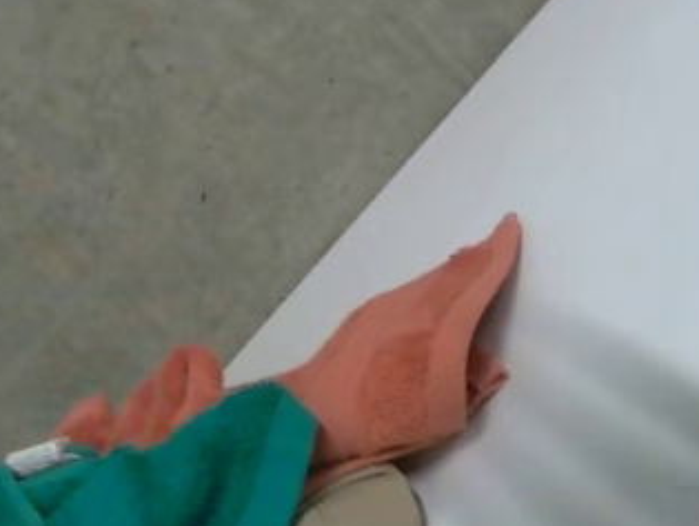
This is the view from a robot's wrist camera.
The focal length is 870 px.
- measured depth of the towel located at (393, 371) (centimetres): 36.4
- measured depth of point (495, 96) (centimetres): 62.6
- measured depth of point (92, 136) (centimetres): 62.1
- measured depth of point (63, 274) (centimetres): 63.8
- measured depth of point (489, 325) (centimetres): 41.4
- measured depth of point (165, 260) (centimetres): 65.5
